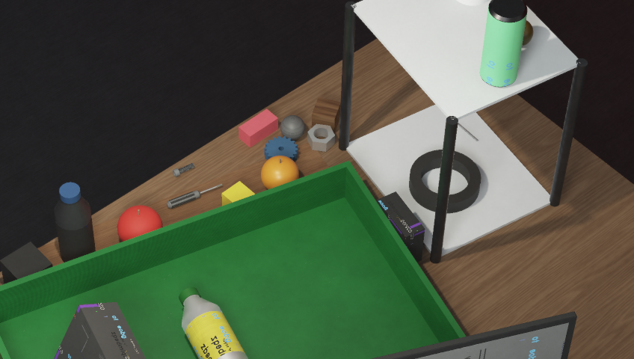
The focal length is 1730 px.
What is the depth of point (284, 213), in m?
2.649
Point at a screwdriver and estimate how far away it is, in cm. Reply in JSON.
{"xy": [187, 197], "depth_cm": 266.9}
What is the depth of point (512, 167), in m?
2.736
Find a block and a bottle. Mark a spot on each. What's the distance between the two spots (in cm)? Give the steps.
Block: at (258, 128), depth ≈ 275.0 cm
Bottle: at (73, 224), depth ≈ 251.4 cm
Difference across the image ≈ 29.9 cm
Depth difference = 275.0 − 251.4 = 23.6 cm
Straight-line distance = √(difference across the image² + depth difference²) = √(29.9² + 23.6²) = 38.1 cm
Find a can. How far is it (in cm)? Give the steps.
Pixel: (503, 42)
Opposite edges: (483, 40), (521, 45)
Apparent size = √((521 − 483)² + (45 − 40)²) = 38 px
True size ≈ 5.2 cm
Depth = focal length × true size / apparent size = 1730 × 5.2 / 38 = 236.7 cm
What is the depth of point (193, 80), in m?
3.723
